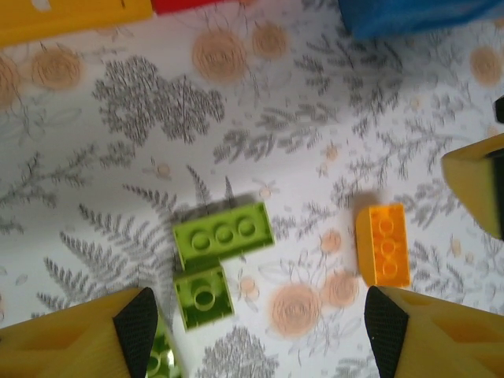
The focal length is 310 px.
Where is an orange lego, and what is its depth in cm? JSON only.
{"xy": [380, 227], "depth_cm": 22.8}
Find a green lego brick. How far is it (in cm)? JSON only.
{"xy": [237, 231], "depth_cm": 21.1}
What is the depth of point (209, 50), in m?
0.22
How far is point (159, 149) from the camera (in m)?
0.21
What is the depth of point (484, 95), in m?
0.29
